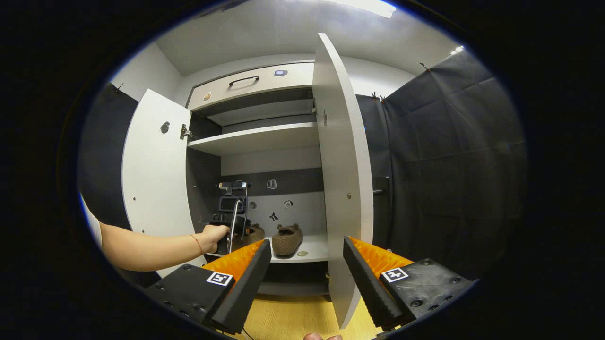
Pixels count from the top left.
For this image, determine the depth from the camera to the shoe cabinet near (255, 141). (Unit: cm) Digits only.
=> 52.4
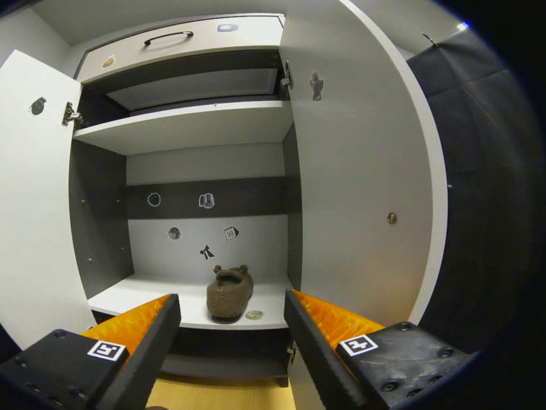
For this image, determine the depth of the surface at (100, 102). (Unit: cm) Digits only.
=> 37.0
